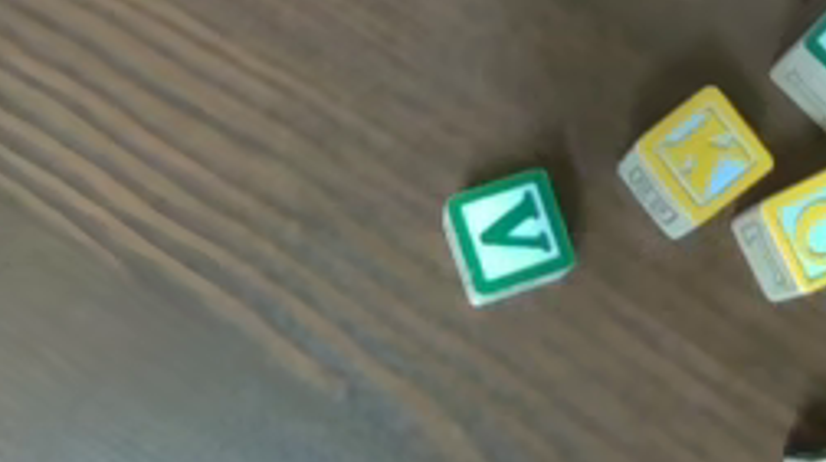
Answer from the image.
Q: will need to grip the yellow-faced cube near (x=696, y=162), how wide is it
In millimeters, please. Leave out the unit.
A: 36
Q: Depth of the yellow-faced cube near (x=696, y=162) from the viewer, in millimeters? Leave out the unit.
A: 306
